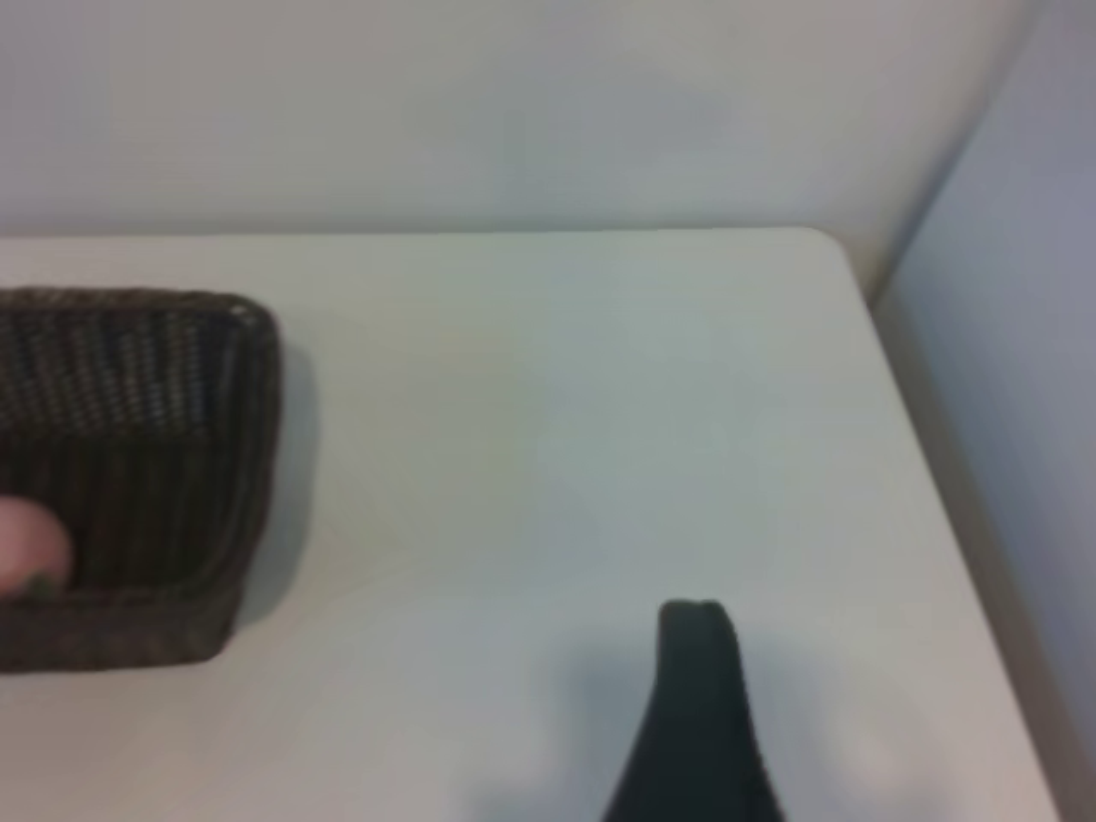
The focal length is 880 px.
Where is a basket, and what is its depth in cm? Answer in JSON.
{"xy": [156, 343], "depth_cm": 52.7}
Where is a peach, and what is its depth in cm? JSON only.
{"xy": [31, 552], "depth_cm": 47.7}
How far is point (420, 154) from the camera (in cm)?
64.8
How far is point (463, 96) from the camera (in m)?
0.611
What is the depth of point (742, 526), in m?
0.560
